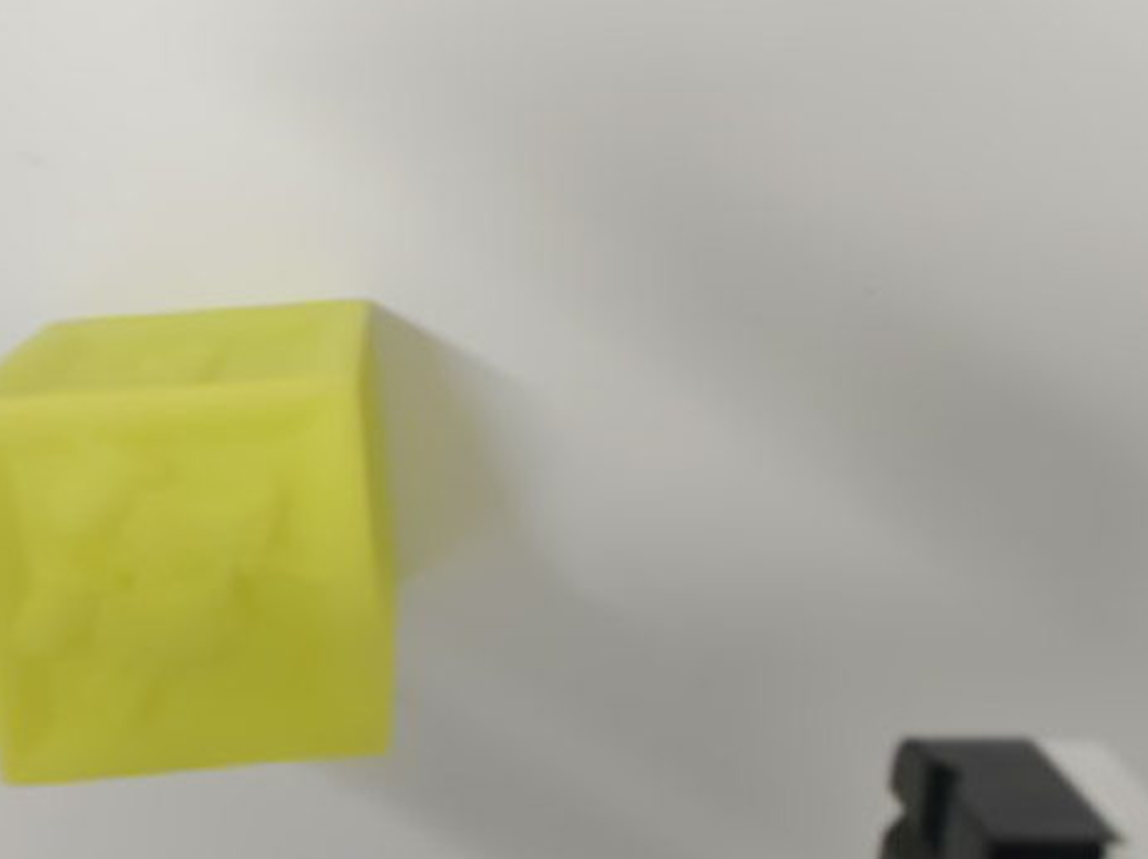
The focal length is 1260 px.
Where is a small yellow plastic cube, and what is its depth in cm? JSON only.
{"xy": [162, 485], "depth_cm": 16.4}
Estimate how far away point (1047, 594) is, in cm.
22.4
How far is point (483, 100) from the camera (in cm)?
20.0
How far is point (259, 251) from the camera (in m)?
0.207
